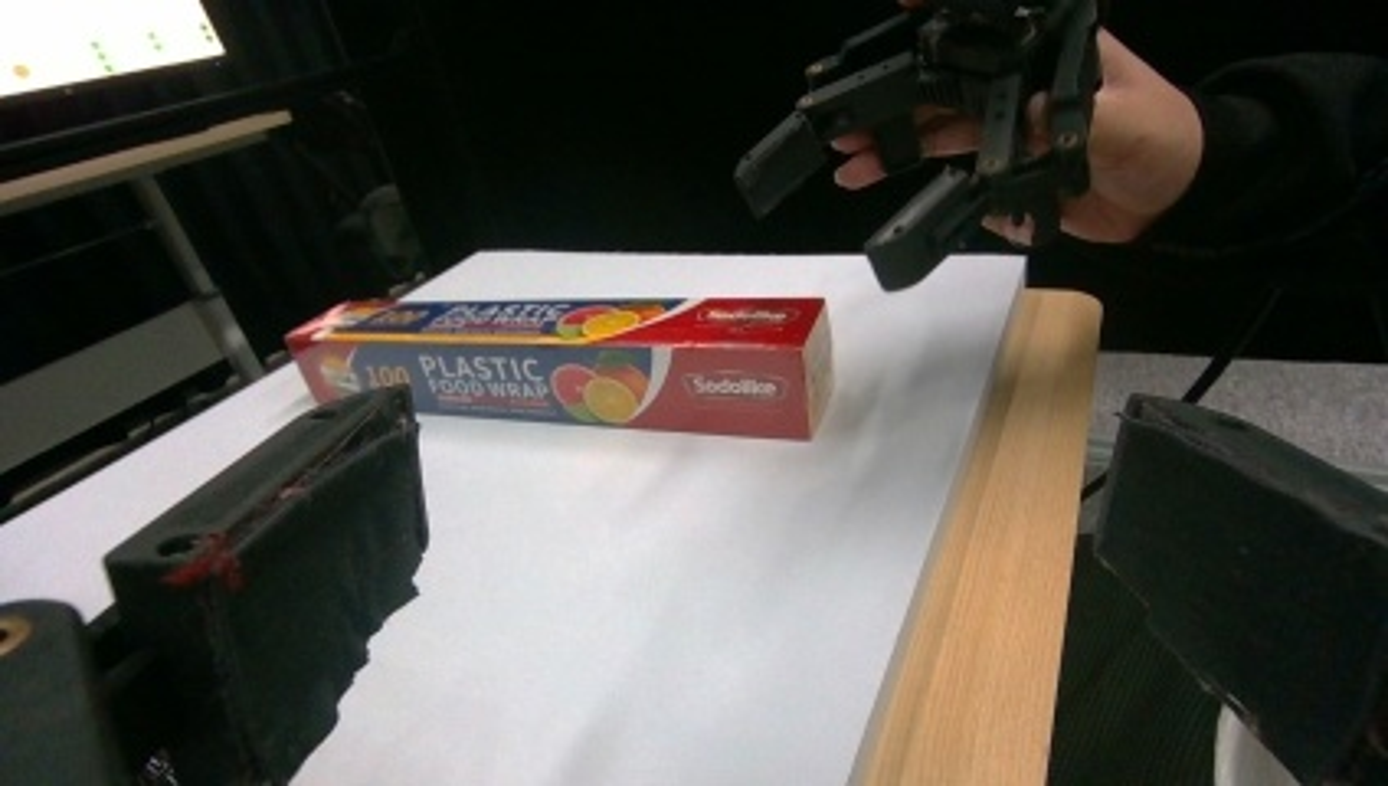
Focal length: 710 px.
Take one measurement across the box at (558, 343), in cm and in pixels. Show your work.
Real size ≈ 6.7 cm
Endpoints: (558, 302), (558, 420)
Size in pixels = 420 − 302 = 118 px
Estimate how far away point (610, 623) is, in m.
0.268
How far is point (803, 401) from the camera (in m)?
0.334
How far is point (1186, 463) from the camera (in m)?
0.078
